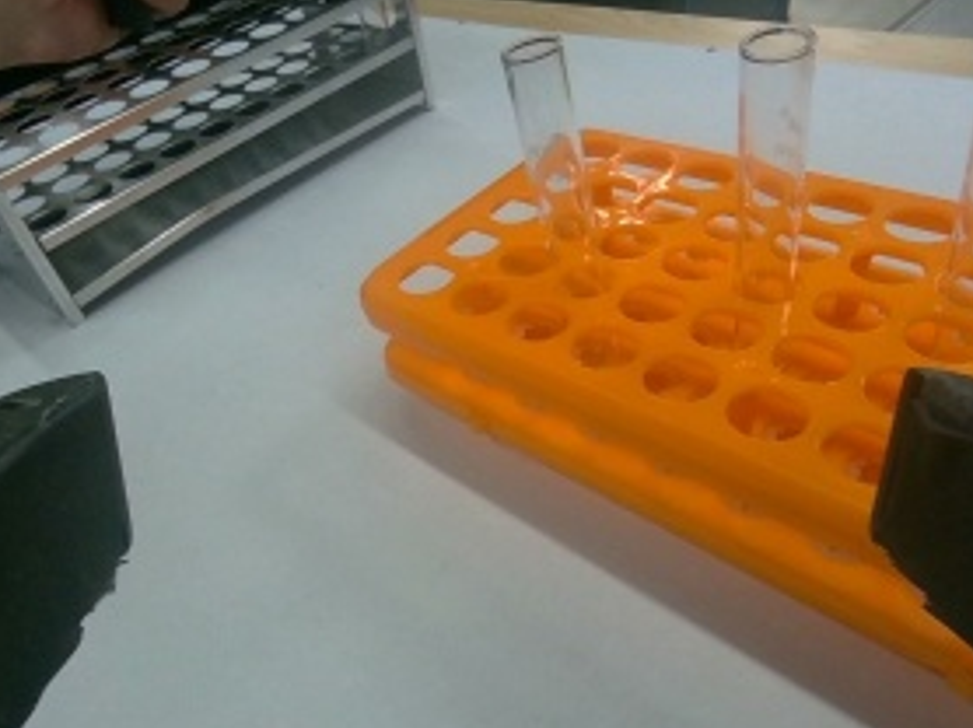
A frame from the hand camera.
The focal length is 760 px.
Is the metal rack at [92, 166] positioned nearer to the camera than the test tube at [533, 61], or farther away from it? Answer with closer or farther.
Farther.

To place the test tube at [533, 61] at the orange rack at [705, 400], which direction across the image would it travel, left or right?
Right.

Horizontally in the image, is the orange rack at [705, 400] on the left or the right of the metal rack at [92, 166]?
Right.

Image-space vertical direction of the orange rack at [705, 400] relative to the test tube at [533, 61]: up or down?
Down.

